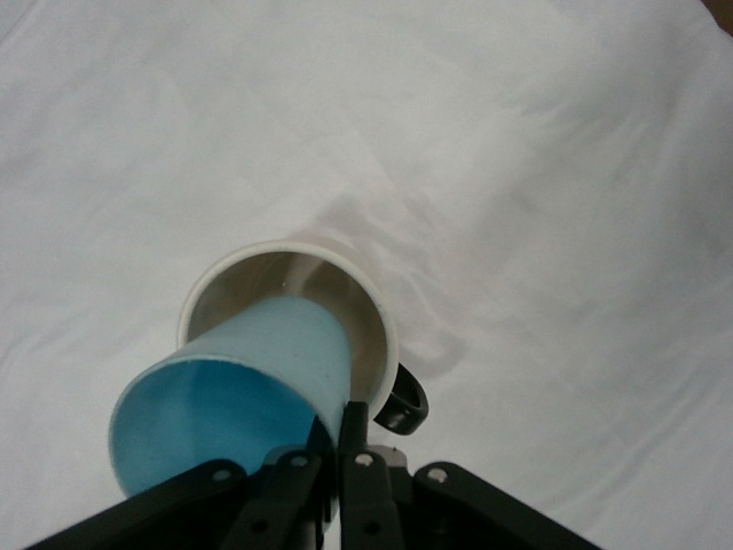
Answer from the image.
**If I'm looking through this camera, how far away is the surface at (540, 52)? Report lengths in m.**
~0.259 m.

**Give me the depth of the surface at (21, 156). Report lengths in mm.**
~260 mm.

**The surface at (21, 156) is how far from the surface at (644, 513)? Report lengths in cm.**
~43.5 cm.

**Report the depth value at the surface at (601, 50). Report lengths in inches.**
~10.2 in.

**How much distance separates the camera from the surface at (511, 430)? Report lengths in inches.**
~10.7 in.

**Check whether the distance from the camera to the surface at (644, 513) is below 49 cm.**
Yes.

